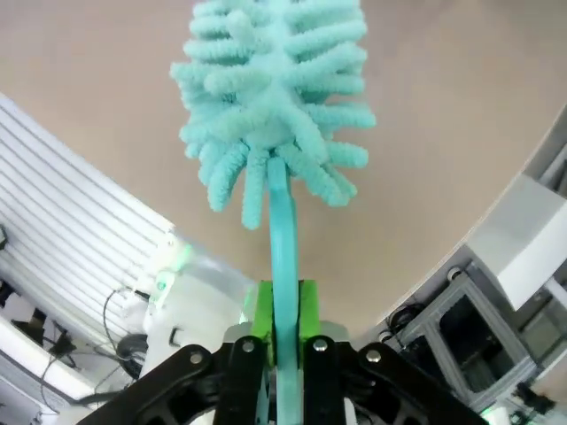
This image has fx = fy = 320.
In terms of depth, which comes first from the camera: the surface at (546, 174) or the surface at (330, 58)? the surface at (330, 58)
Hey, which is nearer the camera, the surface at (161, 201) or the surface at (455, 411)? the surface at (455, 411)
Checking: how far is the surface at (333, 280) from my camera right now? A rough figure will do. approximately 39 cm
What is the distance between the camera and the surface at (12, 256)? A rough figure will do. approximately 53 cm
